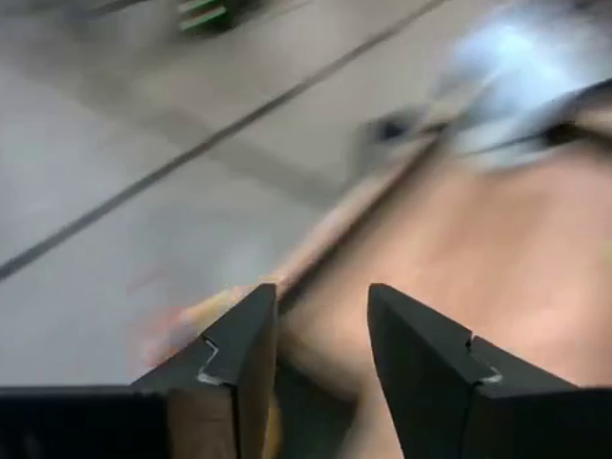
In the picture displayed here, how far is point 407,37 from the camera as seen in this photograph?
3142 mm

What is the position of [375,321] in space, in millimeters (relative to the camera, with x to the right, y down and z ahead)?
(17, 22, 100)

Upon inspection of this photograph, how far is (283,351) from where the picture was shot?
35.6cm

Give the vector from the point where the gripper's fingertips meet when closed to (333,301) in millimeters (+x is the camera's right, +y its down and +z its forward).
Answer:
(20, 49, 287)

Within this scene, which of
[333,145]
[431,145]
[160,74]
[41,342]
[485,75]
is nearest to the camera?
[485,75]

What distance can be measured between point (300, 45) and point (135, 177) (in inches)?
69.68

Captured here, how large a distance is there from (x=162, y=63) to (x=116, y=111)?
68.6 cm

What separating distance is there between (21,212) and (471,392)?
2.202m

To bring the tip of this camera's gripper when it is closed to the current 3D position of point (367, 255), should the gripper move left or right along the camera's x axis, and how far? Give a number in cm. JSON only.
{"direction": "right", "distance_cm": 5.8}

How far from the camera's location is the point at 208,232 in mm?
1734

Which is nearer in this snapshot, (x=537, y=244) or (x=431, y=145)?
(x=537, y=244)

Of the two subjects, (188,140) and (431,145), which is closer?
(431,145)

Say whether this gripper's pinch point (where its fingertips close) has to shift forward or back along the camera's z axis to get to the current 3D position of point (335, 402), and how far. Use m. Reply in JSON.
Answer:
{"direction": "forward", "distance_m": 0.216}

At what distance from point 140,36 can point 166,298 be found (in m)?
2.658

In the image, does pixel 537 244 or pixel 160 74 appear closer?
pixel 537 244

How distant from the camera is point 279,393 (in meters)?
0.330

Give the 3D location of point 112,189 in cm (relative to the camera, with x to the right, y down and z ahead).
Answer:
(-92.4, -19.1, 193.9)

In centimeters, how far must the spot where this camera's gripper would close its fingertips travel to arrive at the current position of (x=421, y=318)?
3.0

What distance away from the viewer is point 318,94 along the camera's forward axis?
8.437 feet

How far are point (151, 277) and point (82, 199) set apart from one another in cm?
64.4

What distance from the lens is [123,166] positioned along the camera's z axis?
2.064 m

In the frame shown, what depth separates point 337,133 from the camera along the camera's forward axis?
2.260 meters

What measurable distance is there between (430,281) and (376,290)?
33.1cm

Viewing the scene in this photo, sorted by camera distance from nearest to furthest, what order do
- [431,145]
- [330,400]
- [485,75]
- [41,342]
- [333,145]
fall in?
[330,400], [485,75], [431,145], [41,342], [333,145]

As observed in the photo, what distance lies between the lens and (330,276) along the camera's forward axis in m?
0.419

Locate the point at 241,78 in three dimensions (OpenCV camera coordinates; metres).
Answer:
(-0.431, -1.006, 2.742)

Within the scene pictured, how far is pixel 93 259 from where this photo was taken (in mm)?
1625
